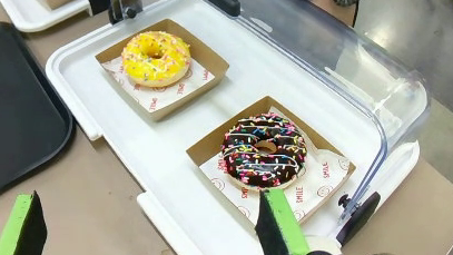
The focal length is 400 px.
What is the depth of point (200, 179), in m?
0.427
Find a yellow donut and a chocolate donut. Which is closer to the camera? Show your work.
Yellow donut: pixel (155, 58), depth ≈ 53.3 cm
Chocolate donut: pixel (263, 148), depth ≈ 41.1 cm
Comparison: 41.1 < 53.3
Answer: chocolate donut
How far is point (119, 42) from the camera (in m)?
0.567
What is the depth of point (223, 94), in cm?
50.8
